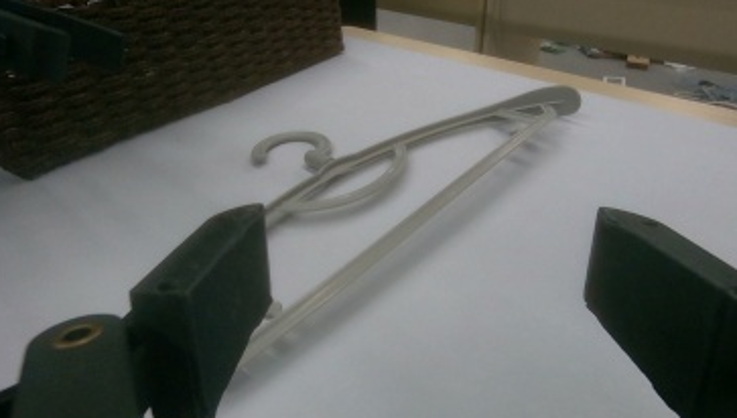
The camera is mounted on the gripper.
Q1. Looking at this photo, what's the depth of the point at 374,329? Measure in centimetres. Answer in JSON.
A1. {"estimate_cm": 22.9}

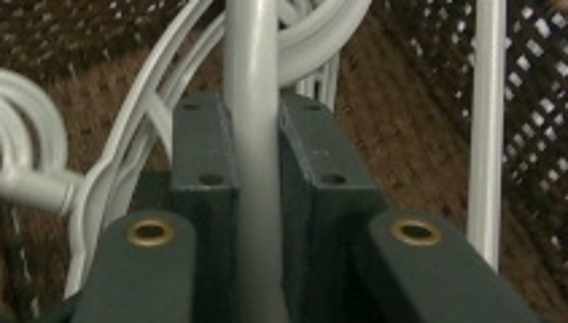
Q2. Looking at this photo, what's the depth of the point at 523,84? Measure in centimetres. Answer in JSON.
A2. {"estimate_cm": 26.9}

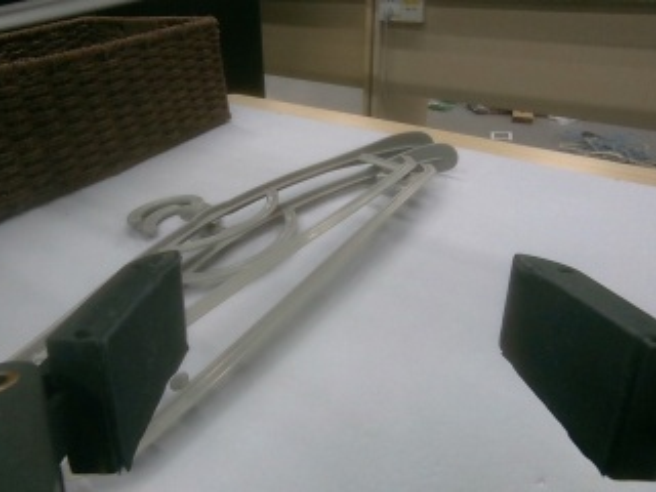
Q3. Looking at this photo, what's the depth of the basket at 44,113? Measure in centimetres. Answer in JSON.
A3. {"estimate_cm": 37.7}

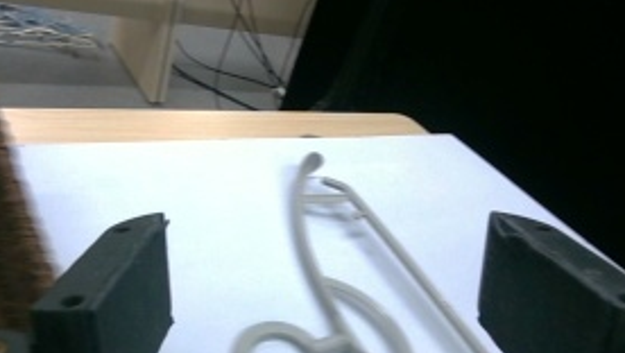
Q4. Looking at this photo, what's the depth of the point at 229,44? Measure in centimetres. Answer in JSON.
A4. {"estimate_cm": 206.1}

